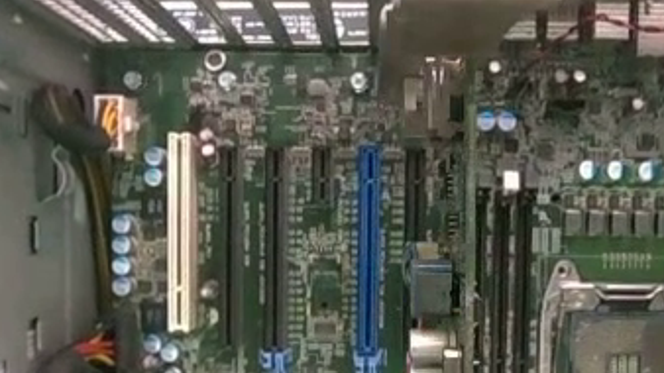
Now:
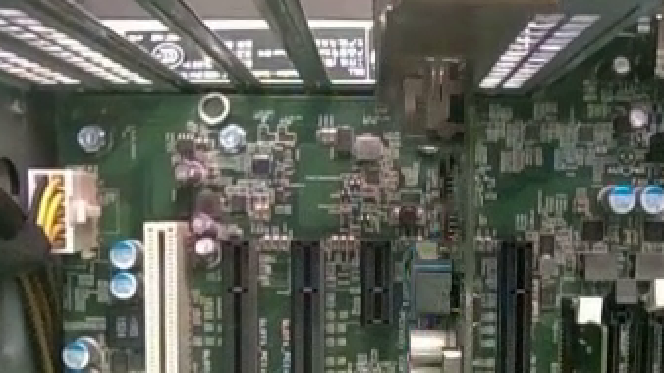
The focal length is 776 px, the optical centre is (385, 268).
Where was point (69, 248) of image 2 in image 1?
[120, 147]
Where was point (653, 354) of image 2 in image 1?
[509, 228]
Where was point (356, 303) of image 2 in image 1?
[309, 192]
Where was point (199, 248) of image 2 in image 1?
[204, 151]
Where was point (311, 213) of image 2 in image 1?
[279, 131]
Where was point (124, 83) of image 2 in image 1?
[157, 42]
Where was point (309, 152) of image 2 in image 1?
[278, 90]
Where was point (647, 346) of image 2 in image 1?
[505, 223]
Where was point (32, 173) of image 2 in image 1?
[97, 98]
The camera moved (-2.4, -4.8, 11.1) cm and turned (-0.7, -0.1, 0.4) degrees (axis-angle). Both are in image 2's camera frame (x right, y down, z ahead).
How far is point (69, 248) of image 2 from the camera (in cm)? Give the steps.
In image 1: (120, 147)
Lens distortion: small
Without the rotation = (120, 147) rotated by (0.7, 0.1, -0.4) degrees = (120, 139)
Parallax in y = 139 − 248 = -109 px
Pixels from centre = 139 − 268 = -129 px
Depth = (focal length × move down − pixels from centre × move ahead) / parallax = (776 × (-4.8) − (-129) × 11.1) / (-109) = (-3724.8 − (-1431.9)) / (-109) = -2292.9 / (-109) = 21.0 cm
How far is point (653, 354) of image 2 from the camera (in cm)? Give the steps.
In image 1: (509, 228)
Lens distortion: small
Without the rotation = (509, 228) rotated by (0.7, 0.1, -0.4) degrees = (510, 218)
Parallax in x = 510 − 653 = -143 px
Pixels from centre = 510 − 385 = 125 px
Depth = (focal length × move right − pixels from centre × move ahead) / parallax = (776 × (-2.4) − 125 × 11.1) / (-143) = (-1862.4 − 1387.5) / (-143) = -3249.9 / (-143) = 22.7 cm
